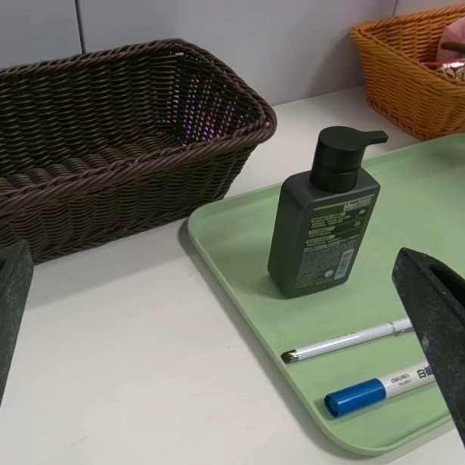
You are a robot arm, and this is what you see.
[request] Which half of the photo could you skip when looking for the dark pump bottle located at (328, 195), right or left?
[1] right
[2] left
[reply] [2] left
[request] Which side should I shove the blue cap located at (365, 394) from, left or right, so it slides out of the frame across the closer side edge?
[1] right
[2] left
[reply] [2] left
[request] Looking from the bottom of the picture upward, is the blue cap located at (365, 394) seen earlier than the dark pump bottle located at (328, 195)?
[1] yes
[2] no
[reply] [1] yes
